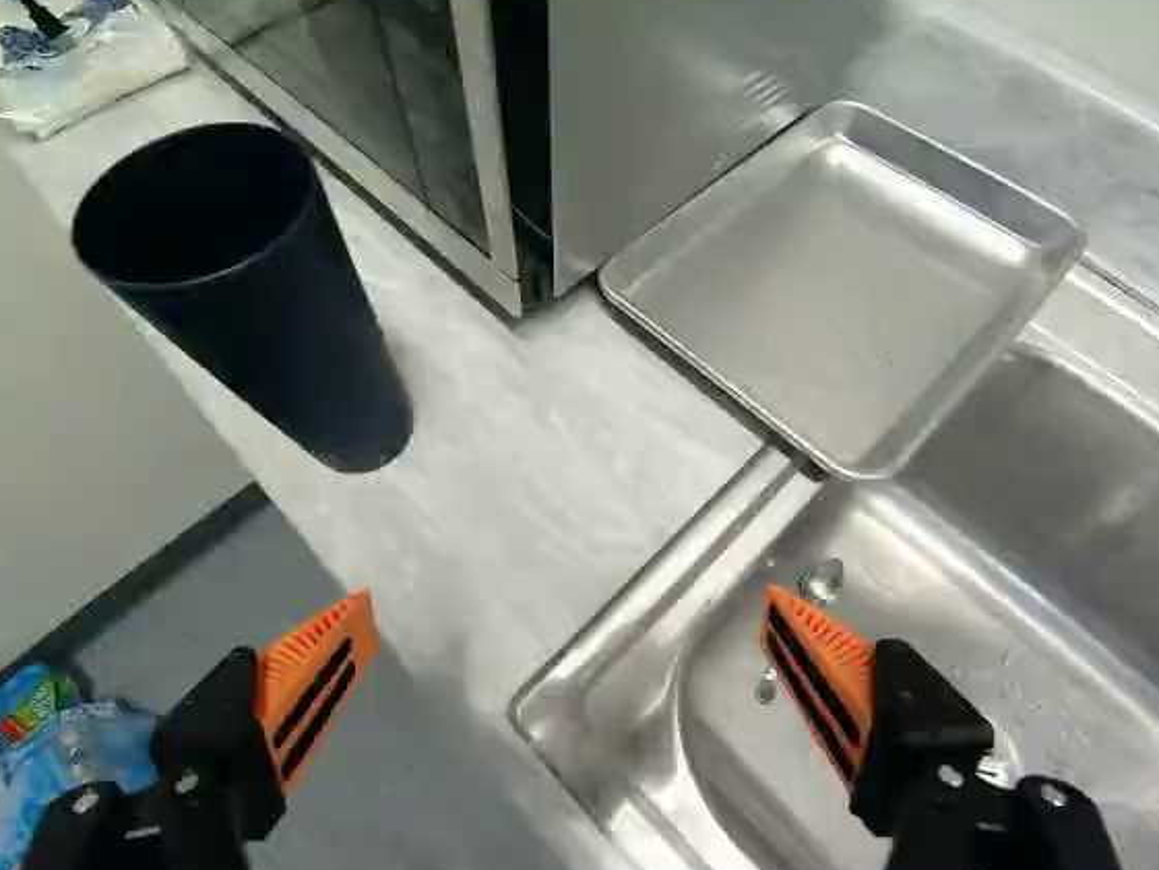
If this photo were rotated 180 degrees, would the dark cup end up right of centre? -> Yes.
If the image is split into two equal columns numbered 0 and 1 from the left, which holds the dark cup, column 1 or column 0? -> Column 0.
